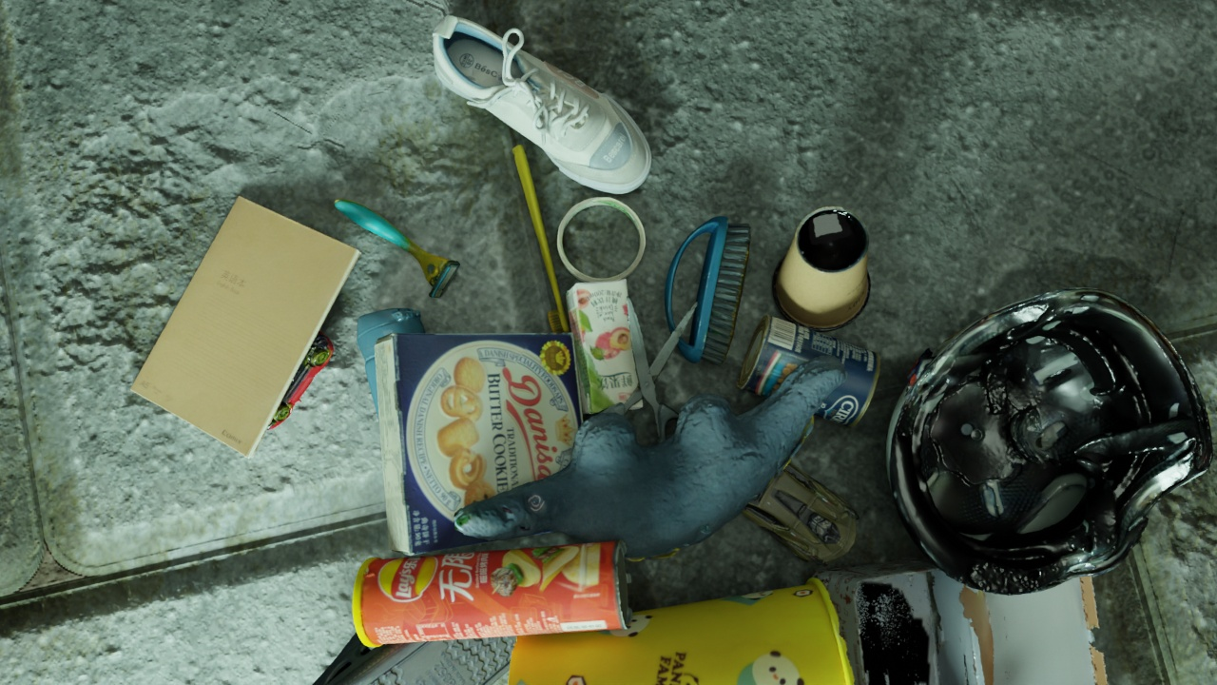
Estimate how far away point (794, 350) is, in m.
0.78
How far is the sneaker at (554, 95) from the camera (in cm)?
82.5
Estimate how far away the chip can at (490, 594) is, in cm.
69.9
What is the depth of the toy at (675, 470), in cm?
75.3
